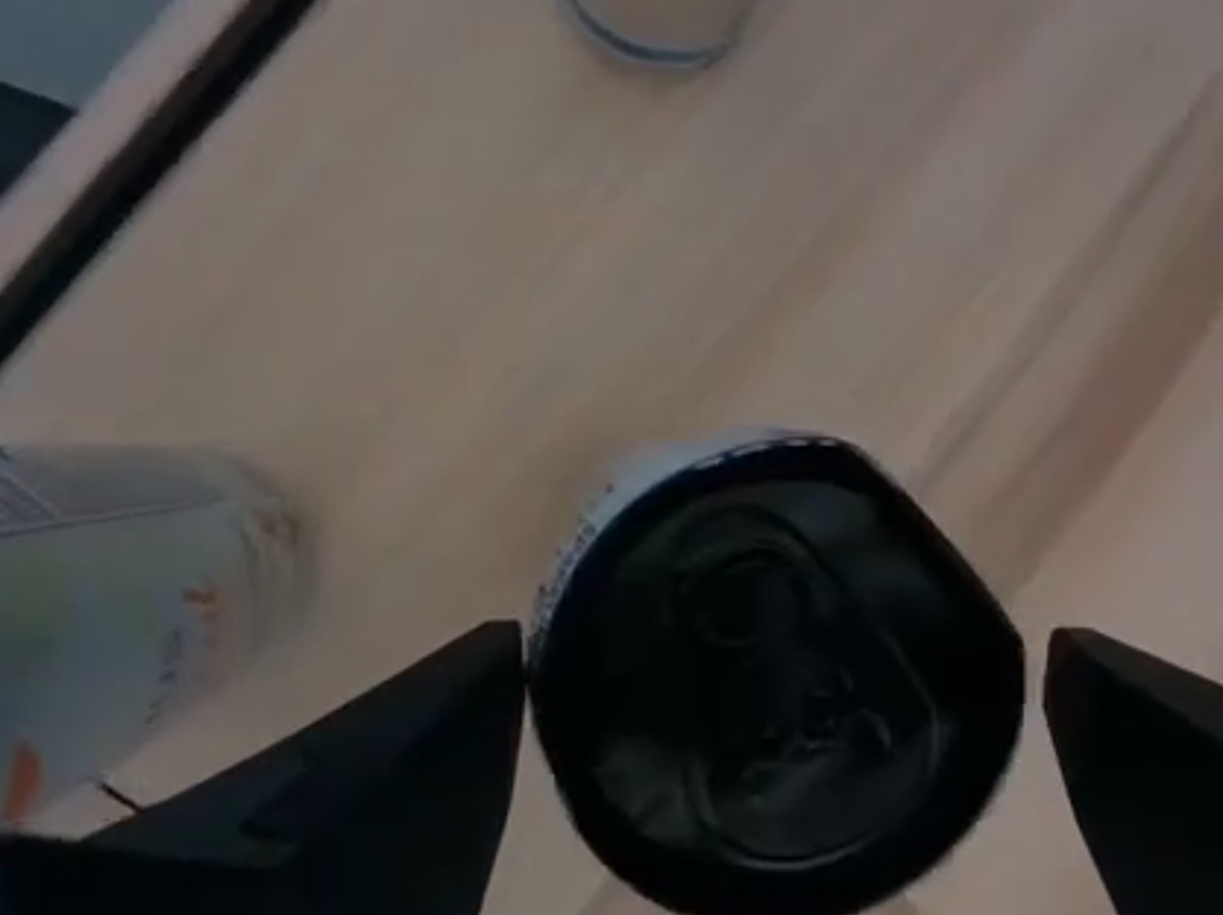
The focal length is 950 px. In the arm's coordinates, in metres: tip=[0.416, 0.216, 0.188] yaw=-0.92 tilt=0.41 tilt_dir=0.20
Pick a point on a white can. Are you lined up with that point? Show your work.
White can: pixel (83, 567)
Where the gripper would land: (812, 679)
Gap right in the picture ≈ -0.090 m
Gap up in the picture ≈ 0.012 m
Picture right, in the arm's axes = (cos(yaw), sin(yaw)) = (cos(-0.92), sin(-0.92)) = (0.606, -0.796)
Picture up, in the arm's axes = (-sin(yaw), cos(yaw)) = (0.796, 0.606)
Move = gap right × picture right + gap up × picture up = -0.090 × (0.606, -0.796) + 0.012 × (0.796, 0.606) = (-0.045, 0.079) m
Target = tip + move = (0.416, 0.216) + (-0.045, 0.079) = (0.371, 0.295) m
Length of the move = √((-0.045)² + 0.079²) = 0.091 m
Lined up (within 0.02 m)? 0.091 ≥ 0.02, so no
